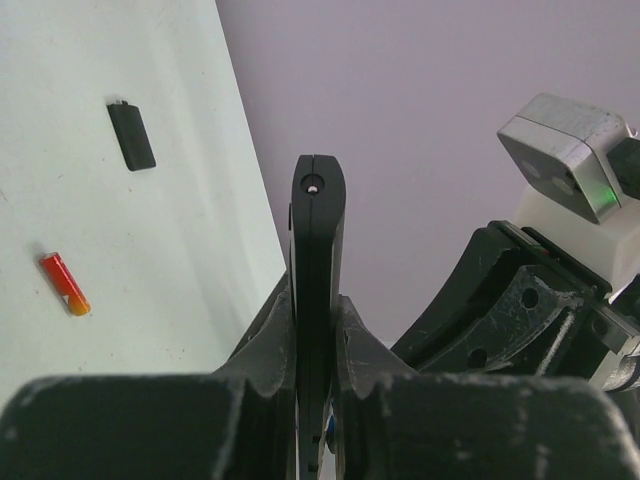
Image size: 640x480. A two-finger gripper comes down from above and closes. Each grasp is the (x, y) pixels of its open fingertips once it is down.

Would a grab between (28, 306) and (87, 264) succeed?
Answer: Yes

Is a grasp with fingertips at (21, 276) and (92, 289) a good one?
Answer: No

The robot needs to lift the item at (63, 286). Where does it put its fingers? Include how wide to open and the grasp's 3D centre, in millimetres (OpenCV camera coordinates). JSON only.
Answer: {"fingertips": [[31, 237], [89, 329]], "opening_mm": 69, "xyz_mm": [-165, 27, 244]}

